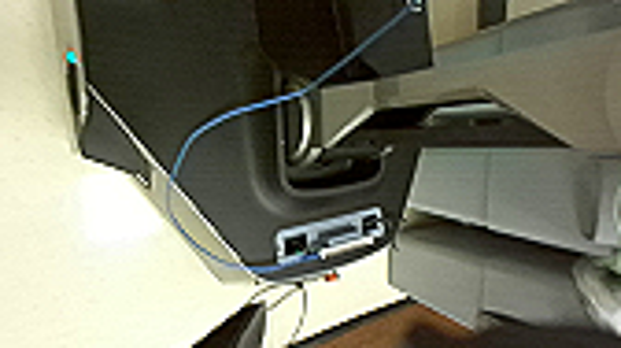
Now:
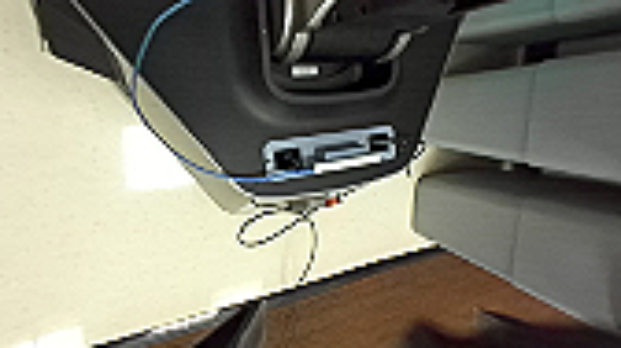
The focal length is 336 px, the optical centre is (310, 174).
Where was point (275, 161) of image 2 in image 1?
[285, 248]
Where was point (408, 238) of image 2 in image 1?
[384, 292]
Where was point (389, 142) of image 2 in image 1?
[378, 221]
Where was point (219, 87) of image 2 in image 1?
[240, 186]
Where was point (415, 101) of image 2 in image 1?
[398, 184]
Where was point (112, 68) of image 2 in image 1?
[138, 167]
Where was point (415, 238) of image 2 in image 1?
[390, 291]
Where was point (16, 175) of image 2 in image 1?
[11, 254]
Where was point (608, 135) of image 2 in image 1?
[551, 207]
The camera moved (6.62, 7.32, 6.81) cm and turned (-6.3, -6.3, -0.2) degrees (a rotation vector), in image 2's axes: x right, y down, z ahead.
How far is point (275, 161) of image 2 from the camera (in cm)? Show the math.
Same point in image 1: (285, 248)
Lens distortion: small
Corrected for the turn = (285, 248) rotated by (6.3, 6.3, 0.2) degrees = (322, 210)
Parallax in y = 210 − 161 = 49 px
Pixels from centre = 210 − 174 = 36 px
Depth = (focal length × move down − pixels from centre × move ahead) ÷ parallax = (336 × 7.32 − 36 × 6.81) ÷ 49 = (2459.52 − 245.16) ÷ 49 = 2214.36 ÷ 49 = 45.2 cm
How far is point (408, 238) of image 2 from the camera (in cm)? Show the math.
Same point in image 1: (384, 292)
Lens distortion: small
Corrected for the turn = (384, 292) rotated by (6.3, 6.3, 0.2) degrees = (420, 255)
Parallax in y = 255 − 238 = 17 px
Pixels from centre = 255 − 174 = 81 px
Depth = (focal length × move down − pixels from centre × move ahead) ÷ parallax = (336 × 7.32 − 81 × 6.81) ÷ 17 = (2459.52 − 551.61) ÷ 17 = 1907.91 ÷ 17 = 112.2 cm
